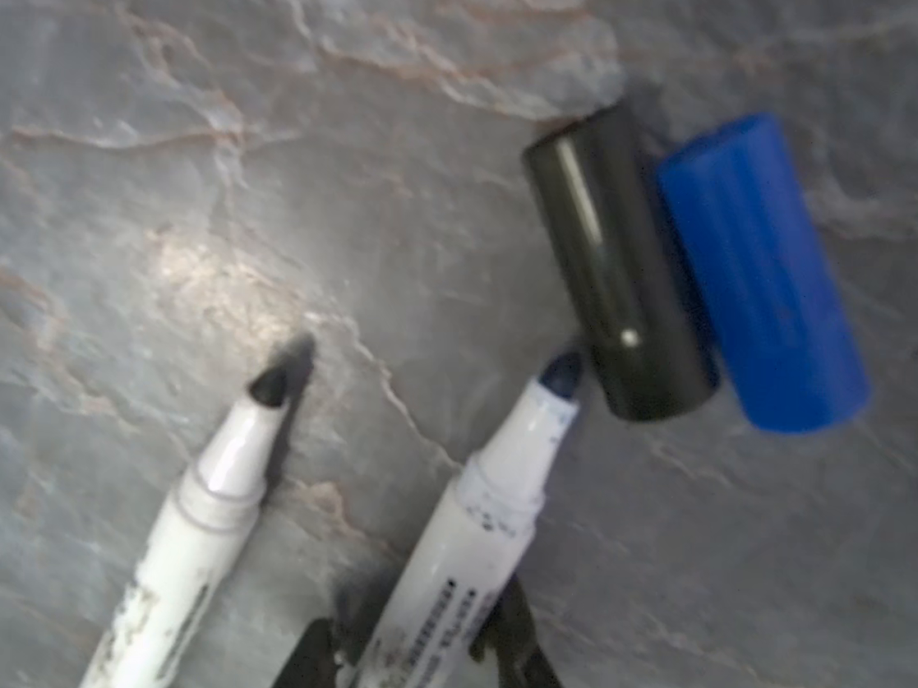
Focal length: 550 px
Does the blue cap at (762, 277) have to move left or right to be centred horizontally in the picture?
left
In terms of the image's left and right, which way does the blue cap at (762, 277) go to reach the black-tipped pen at (172, 585)?
left
To put the blue cap at (762, 277) where the blue-tipped pen at (478, 533) is, should it go right or left in the photo?
left
